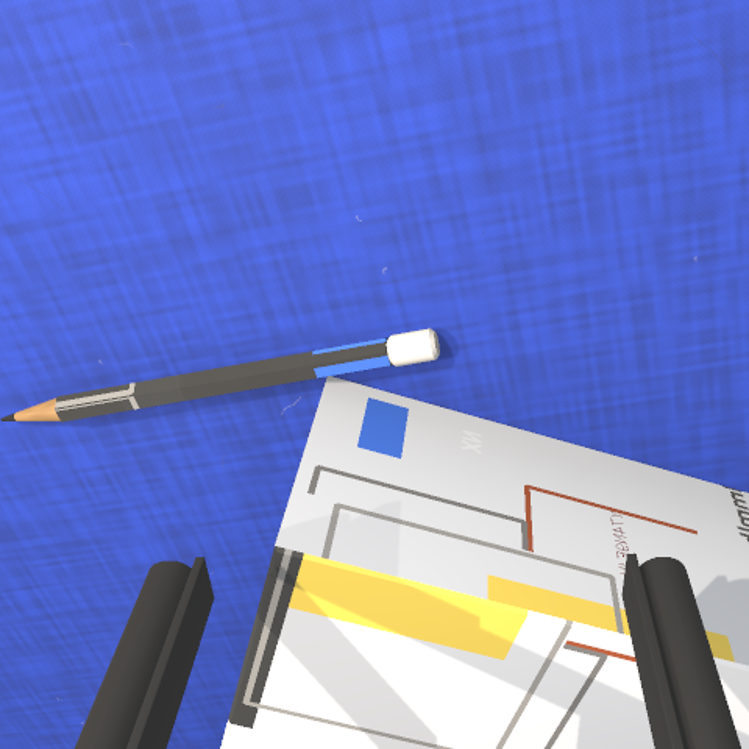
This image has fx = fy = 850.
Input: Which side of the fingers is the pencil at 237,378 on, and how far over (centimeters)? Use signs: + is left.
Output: +4.9
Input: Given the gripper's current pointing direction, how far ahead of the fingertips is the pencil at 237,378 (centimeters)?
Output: 7.2
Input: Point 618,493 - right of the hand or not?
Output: Yes
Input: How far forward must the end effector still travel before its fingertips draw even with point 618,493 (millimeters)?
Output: 59
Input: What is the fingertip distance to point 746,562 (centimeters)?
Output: 9.9
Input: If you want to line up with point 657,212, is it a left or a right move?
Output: right
